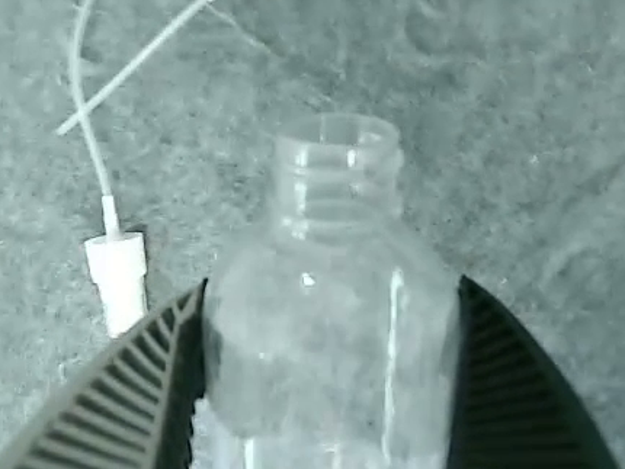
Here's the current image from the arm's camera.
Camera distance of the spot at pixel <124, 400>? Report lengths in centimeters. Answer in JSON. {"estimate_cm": 9.9}
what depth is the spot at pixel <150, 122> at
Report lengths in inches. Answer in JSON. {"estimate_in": 8.8}
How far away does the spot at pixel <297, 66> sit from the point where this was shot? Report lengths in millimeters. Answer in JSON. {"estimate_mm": 212}
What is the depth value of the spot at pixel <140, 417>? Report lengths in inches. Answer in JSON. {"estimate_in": 3.7}
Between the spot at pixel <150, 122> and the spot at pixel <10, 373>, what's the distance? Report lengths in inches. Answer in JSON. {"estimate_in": 4.5}
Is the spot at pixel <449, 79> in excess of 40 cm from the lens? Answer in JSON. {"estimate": false}
